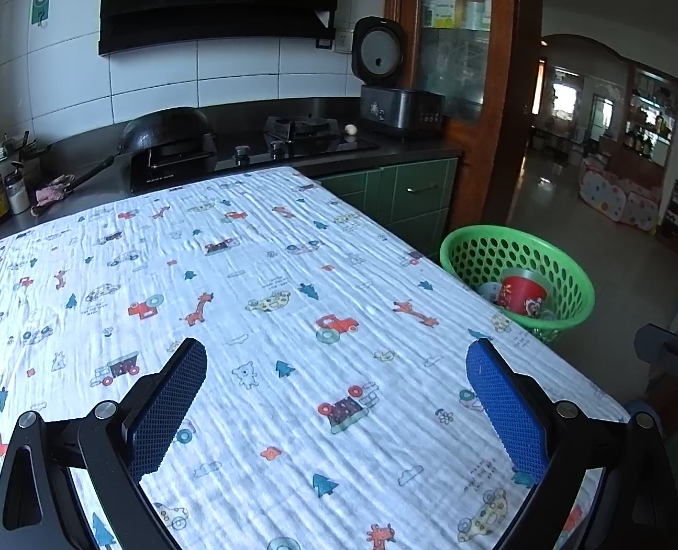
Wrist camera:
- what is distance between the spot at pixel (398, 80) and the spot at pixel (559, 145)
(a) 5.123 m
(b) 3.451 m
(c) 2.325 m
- (a) 5.123 m
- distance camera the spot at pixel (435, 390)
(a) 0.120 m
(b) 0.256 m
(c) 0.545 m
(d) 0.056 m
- (b) 0.256 m
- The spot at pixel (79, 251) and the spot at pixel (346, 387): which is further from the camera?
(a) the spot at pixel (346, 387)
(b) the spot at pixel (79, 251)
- (b) the spot at pixel (79, 251)
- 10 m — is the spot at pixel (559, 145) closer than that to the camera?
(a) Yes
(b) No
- (a) Yes
